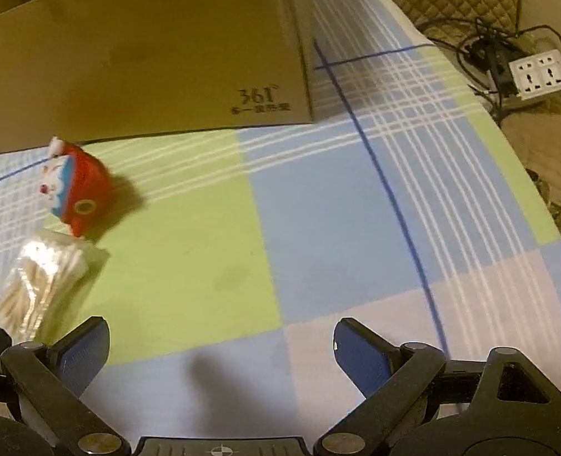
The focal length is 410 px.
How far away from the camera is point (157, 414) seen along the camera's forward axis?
0.19 m

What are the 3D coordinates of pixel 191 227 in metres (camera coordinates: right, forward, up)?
(-0.052, 0.239, 0.000)

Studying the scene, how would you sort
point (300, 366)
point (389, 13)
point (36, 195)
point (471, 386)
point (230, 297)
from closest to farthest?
point (471, 386)
point (300, 366)
point (230, 297)
point (36, 195)
point (389, 13)

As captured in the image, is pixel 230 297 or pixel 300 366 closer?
pixel 300 366

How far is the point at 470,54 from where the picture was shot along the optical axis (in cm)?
70.9

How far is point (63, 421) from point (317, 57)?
293 millimetres

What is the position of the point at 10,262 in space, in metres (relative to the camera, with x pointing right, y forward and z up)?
(-0.188, 0.248, -0.025)

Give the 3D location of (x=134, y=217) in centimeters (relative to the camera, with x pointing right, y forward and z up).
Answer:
(-9.1, 24.9, 0.7)

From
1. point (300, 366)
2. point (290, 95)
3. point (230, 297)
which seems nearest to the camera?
point (300, 366)

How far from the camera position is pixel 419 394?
7.5cm

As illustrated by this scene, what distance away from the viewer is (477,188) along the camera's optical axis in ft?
0.73

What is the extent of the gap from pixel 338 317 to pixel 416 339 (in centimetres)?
4.1

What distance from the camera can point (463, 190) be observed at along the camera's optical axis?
22.3 centimetres

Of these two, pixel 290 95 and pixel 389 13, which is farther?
pixel 389 13

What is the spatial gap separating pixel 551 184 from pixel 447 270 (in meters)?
0.51

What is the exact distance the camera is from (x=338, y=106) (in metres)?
0.27

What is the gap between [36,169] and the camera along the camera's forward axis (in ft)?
0.94

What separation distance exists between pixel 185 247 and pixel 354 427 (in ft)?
0.60

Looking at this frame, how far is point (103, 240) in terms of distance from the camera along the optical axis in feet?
0.80

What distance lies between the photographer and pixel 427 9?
67.7cm

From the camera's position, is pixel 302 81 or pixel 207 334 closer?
pixel 207 334

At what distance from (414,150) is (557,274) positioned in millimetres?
112

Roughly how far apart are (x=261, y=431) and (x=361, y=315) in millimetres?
73
